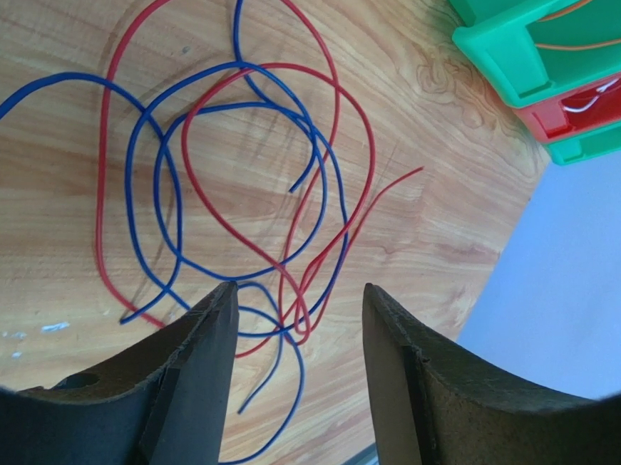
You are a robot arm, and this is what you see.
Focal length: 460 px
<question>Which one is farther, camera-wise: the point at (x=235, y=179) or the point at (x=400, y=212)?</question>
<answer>The point at (x=400, y=212)</answer>
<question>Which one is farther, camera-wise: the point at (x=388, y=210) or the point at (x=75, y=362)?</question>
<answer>The point at (x=388, y=210)</answer>
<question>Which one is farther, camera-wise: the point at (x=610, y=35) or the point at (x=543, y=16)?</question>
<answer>The point at (x=610, y=35)</answer>
